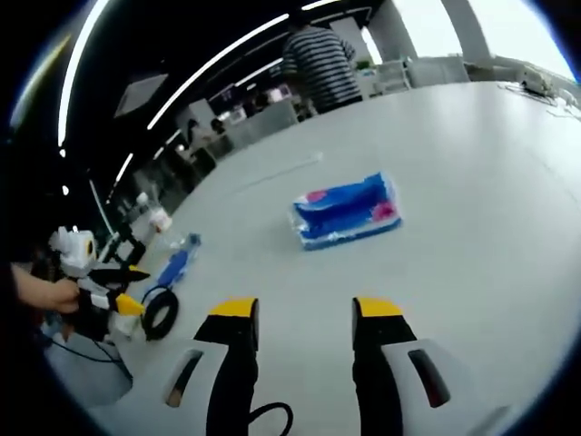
teleop here, will the bagged blue packet at (x=336, y=215) fit between the pads at 7 centimeters open? No.
Which has more distance from the camera: the bottle at (x=160, y=220) or the bagged blue packet at (x=336, y=215)? Reply in plain English. The bottle is farther.
Estimate, in the real 3D scene, the distance from the bagged blue packet at (x=336, y=215) to the bottle at (x=160, y=220). Reply in plain English. It comes to 42.8 centimeters.
